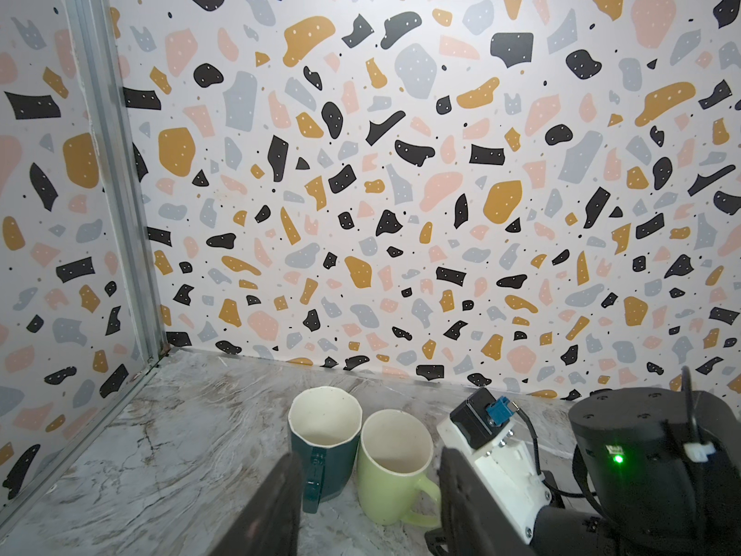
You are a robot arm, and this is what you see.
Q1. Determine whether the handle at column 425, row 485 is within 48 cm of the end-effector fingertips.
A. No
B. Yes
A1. B

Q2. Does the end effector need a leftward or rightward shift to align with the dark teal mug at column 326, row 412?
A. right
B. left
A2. B

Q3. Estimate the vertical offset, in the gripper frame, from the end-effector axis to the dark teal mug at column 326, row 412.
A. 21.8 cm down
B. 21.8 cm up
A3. A

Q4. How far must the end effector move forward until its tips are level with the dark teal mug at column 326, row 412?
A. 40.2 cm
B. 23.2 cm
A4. B

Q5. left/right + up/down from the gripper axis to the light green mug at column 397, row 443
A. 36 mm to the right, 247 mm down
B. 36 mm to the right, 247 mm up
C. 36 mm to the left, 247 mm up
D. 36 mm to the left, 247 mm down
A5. A

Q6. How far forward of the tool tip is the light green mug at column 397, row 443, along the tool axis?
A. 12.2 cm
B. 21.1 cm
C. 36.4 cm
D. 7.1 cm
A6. B

